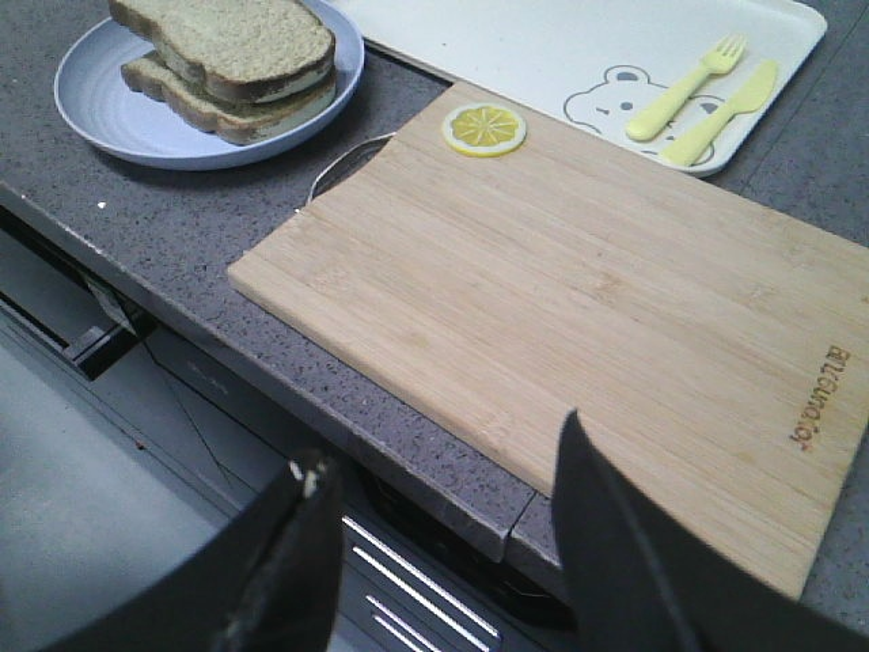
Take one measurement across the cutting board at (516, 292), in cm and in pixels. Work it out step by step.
Real size ~ 32.6 cm
Endpoints: (307, 205), (860, 435)
Apparent size = sqrt((860 - 307)**2 + (435 - 205)**2) = 599 px
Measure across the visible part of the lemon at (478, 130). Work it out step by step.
Real size ~ 5.8 cm
Endpoints: (441, 130), (526, 130)
Apparent size = 526 - 441 = 85 px
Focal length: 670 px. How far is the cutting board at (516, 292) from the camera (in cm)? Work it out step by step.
Distance from the camera = focal length * real size / apparent size = 670 * 32.6 / 599 = 36.5 cm
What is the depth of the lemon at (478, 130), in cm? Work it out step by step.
Distance from the camera = focal length * real size / apparent size = 670 * 5.8 / 85 = 45.7 cm
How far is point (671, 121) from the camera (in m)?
0.489
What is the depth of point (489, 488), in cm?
32.5
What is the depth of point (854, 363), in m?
0.348
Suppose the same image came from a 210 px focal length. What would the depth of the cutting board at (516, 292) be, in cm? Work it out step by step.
Distance from the camera = focal length * real size / apparent size = 210 * 32.6 / 599 = 11.4 cm
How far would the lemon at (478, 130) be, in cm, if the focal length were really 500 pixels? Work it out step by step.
Distance from the camera = focal length * real size / apparent size = 500 * 5.8 / 85 = 34.1 cm
